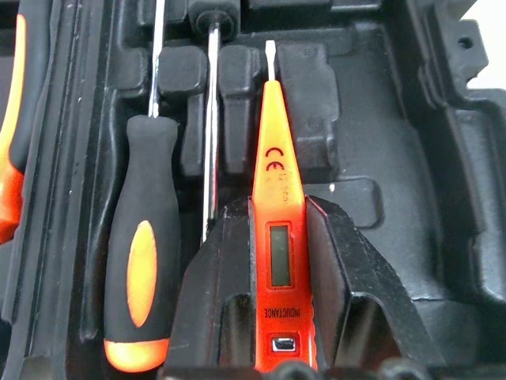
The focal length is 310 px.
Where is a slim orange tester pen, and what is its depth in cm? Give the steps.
Location: (277, 237)
Edge pixels: (253, 206), (304, 205)
Size in the image = √((304 - 253)² + (206 - 205)²) = 51 px
Actual size ≈ 1.5 cm
Distance = focal length × actual size / size in the image = 310 × 1.5 / 51 = 9.1 cm
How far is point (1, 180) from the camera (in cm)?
10.2
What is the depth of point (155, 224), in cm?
9.7
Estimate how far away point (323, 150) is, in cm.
10.4
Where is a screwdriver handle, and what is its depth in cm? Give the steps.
Location: (141, 278)
Edge pixels: (109, 241), (179, 247)
Size in the image = √((179 - 109)² + (247 - 241)²) = 70 px
Actual size ≈ 2.1 cm
Distance = focal length × actual size / size in the image = 310 × 2.1 / 70 = 9.3 cm
